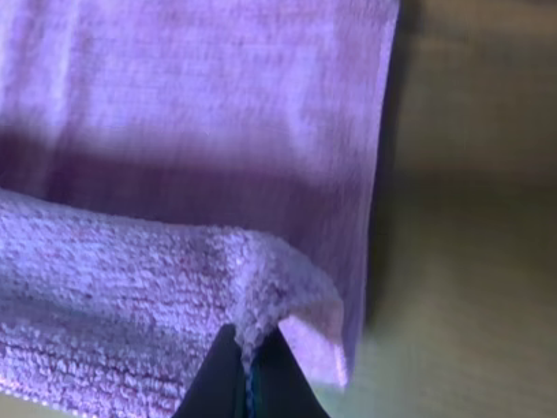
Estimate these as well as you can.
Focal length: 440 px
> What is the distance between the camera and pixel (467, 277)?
6.6 inches
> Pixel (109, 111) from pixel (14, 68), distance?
2.6 inches
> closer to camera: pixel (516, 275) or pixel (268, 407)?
pixel (268, 407)
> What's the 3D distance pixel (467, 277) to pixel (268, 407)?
4.9 inches
